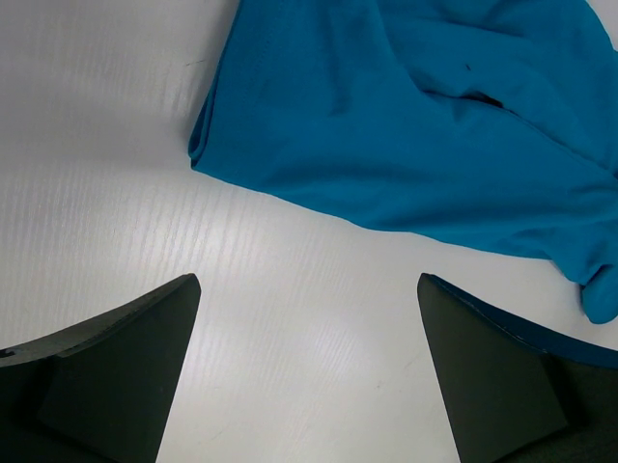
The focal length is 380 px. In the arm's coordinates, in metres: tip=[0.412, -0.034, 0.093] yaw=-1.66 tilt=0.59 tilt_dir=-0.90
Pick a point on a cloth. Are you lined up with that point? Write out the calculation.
Cloth: pixel (451, 121)
Going straight down, the gripper lands at: (244, 205)
Error right in the picture ≈ 0.124 m
Error up in the picture ≈ 0.040 m
Picture right, in the arm's axes = (cos(yaw), sin(yaw)) = (cos(-1.66), sin(-1.66)) = (-0.089, -0.996)
Picture up, in the arm's axes = (-sin(yaw), cos(yaw)) = (0.996, -0.089)
Move = error right × picture right + error up × picture up = 0.124 × (-0.089, -0.996) + 0.040 × (0.996, -0.089) = (0.029, -0.127) m
New position = tip + move = (0.412, -0.034) + (0.029, -0.127) = (0.441, -0.161) m
Distance to move = √(0.029² + (-0.127)²) = 0.130 m
Lined up (within 0.02 m)? 0.130 ≥ 0.02, so no
